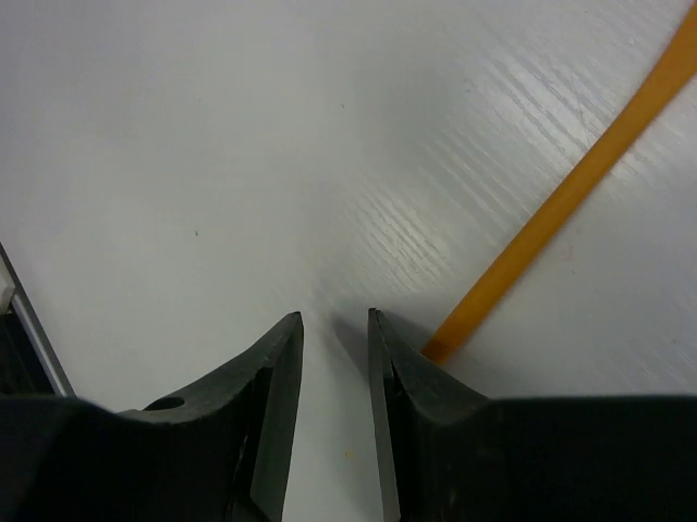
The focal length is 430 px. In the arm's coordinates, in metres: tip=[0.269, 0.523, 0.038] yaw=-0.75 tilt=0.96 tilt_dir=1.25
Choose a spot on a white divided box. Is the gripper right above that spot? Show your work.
White divided box: at (5, 282)
Spot straight below the gripper: (342, 317)
Gap right in the image ≈ -0.277 m
Gap up in the image ≈ 0.004 m
Image right, in the arm's axes = (cos(yaw), sin(yaw)) = (cos(-0.75), sin(-0.75)) = (0.732, -0.682)
Image up, in the arm's axes = (-sin(yaw), cos(yaw)) = (0.682, 0.732)
Move = gap right * image right + gap up * image up = -0.277 * (0.732, -0.682) + 0.004 * (0.682, 0.732) = (-0.200, 0.192) m
Goal = tip + move = (0.269, 0.523) + (-0.200, 0.192) = (0.069, 0.715) m
Distance to move = sqrt((-0.200)^2 + 0.192^2) = 0.277 m
Lined up (within 0.02 m)? 0.277 >= 0.02, so no
